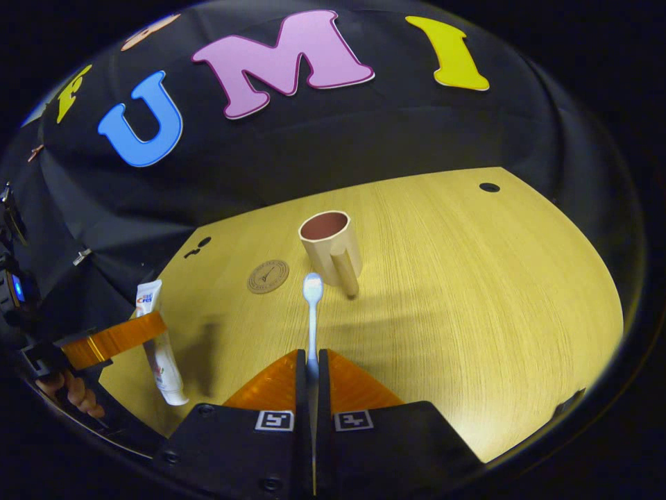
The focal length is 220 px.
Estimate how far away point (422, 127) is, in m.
0.39
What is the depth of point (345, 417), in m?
0.06
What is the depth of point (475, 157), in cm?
41.2
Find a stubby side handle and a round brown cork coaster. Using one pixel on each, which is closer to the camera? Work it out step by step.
Stubby side handle: at (345, 274), depth ≈ 25.9 cm
Round brown cork coaster: at (268, 276), depth ≈ 41.7 cm
Compare the depths: 25.9 < 41.7
Answer: stubby side handle
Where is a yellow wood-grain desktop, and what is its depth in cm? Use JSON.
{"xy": [488, 292], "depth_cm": 21.2}
